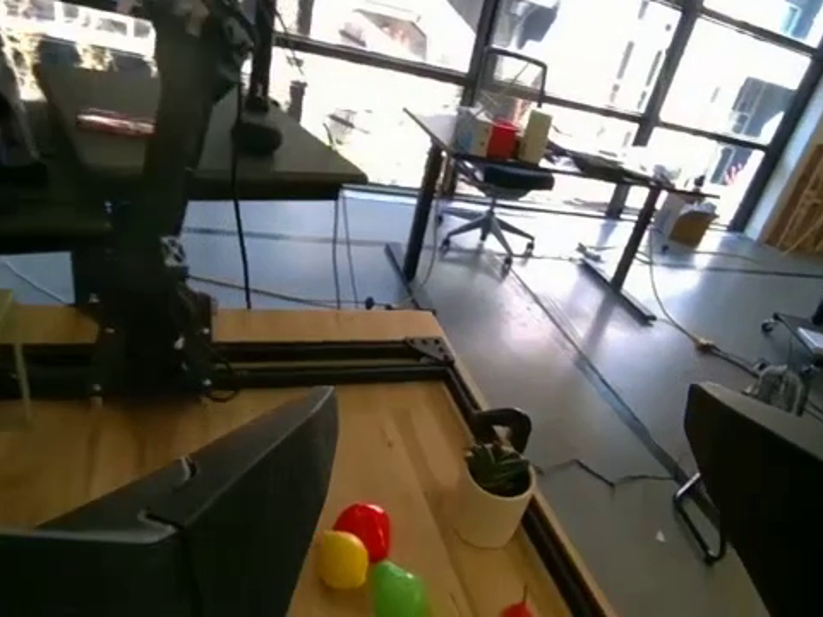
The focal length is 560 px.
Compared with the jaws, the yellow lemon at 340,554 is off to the left.
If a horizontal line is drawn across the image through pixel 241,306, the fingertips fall below it.
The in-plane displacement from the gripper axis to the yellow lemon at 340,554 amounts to 0.124 metres left and 0.313 metres down.
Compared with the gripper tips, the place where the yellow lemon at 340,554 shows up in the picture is lower.
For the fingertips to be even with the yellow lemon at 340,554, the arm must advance 0.278 metres.
